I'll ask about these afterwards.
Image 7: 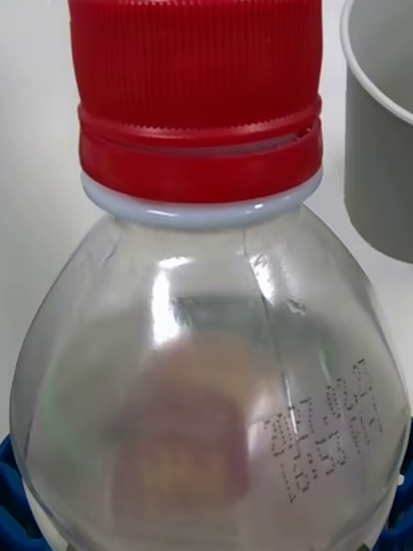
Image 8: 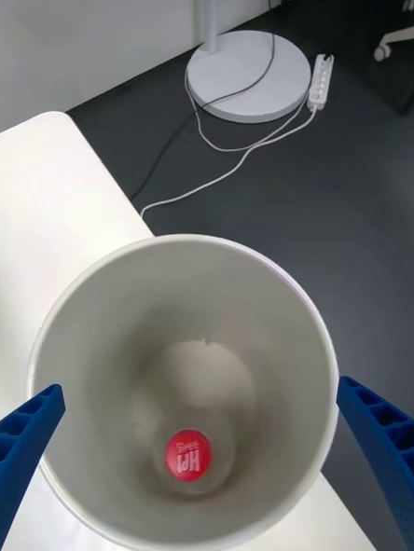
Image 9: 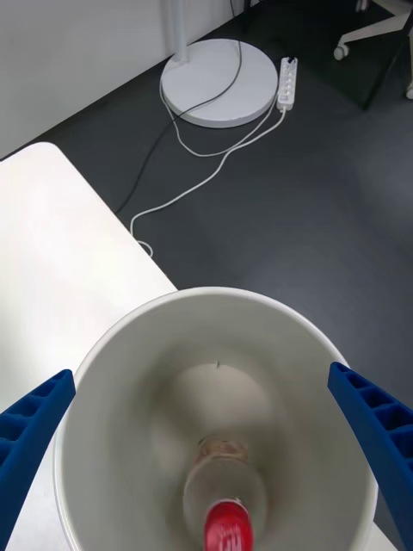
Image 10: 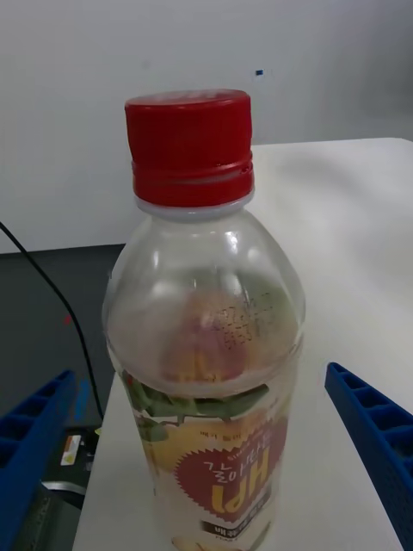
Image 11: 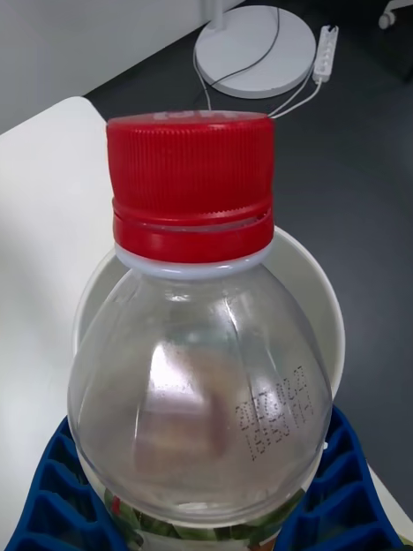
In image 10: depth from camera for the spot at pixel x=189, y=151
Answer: Its depth is about 7.3 cm.
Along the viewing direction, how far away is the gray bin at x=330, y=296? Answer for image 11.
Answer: 27.4 cm or so.
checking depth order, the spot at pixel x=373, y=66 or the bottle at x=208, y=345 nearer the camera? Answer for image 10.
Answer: The bottle at x=208, y=345 is in front.
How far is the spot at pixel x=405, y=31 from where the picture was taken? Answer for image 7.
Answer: 45.0 cm from the camera.
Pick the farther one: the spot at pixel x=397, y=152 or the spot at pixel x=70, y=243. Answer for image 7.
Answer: The spot at pixel x=70, y=243 is further.
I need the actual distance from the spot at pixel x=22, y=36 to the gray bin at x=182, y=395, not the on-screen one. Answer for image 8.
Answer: That's roughly 152.2 cm.
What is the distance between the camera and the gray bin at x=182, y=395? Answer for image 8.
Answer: Estimated at 44.7 cm.
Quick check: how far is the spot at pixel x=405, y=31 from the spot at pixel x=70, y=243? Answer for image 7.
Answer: The distance is about 40.3 cm.
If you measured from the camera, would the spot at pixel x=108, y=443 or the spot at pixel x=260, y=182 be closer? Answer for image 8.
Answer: The closer one is the spot at pixel x=108, y=443.
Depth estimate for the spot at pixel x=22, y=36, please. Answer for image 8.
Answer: Approximately 135.5 cm.
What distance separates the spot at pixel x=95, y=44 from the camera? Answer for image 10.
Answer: Close to 143.0 cm.
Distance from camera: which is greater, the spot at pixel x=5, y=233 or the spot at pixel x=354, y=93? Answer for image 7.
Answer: It would be the spot at pixel x=5, y=233.
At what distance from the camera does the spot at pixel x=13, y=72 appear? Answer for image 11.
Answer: Around 140.3 cm.
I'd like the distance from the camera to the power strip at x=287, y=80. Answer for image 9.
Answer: Roughly 162.5 cm from the viewpoint.
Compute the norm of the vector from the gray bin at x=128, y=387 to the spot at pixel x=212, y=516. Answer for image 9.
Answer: ~14.3 cm
